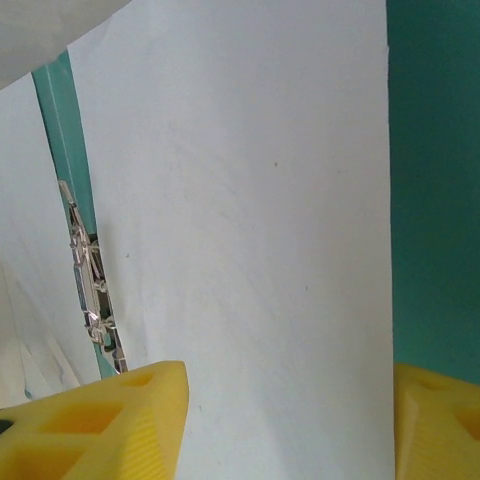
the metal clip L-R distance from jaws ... Left: 11 cm.
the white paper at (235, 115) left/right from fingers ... Left: 2 cm.
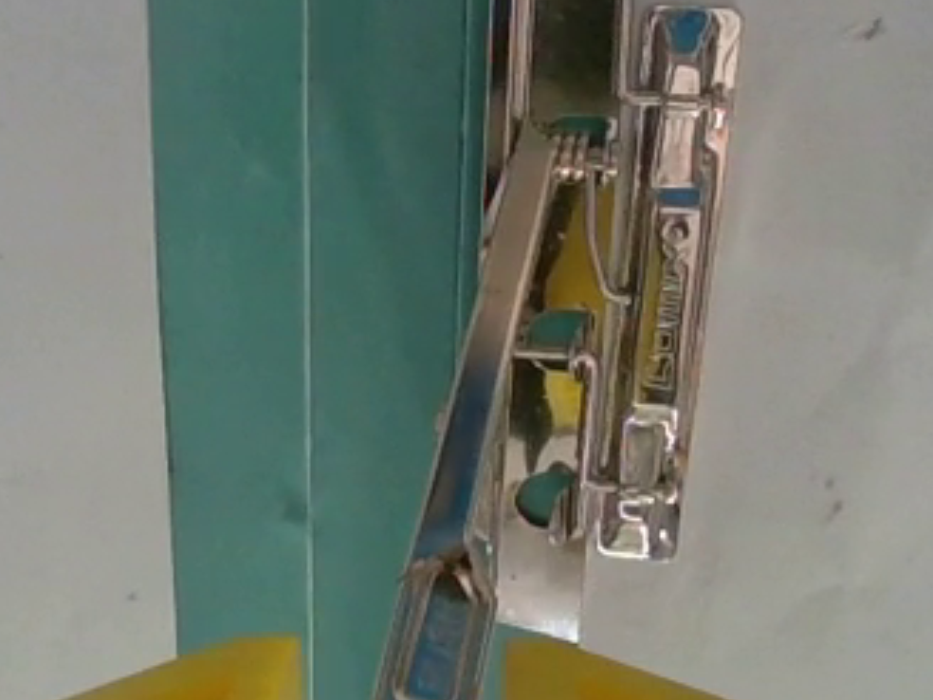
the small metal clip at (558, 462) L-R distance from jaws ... Right: 2 cm.
